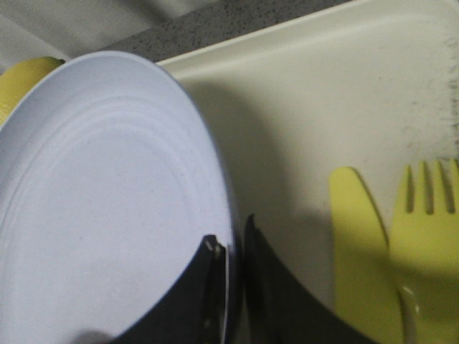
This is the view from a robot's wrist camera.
TCP delta to the yellow plastic fork near column 427, row 236 (inches; use signs: + is left and down and forward): -2.4, -0.3, +0.1
the yellow plastic knife near column 357, row 243 left/right of gripper: right
the yellow plastic knife near column 357, row 243 z distance from camera (inches): 5.2
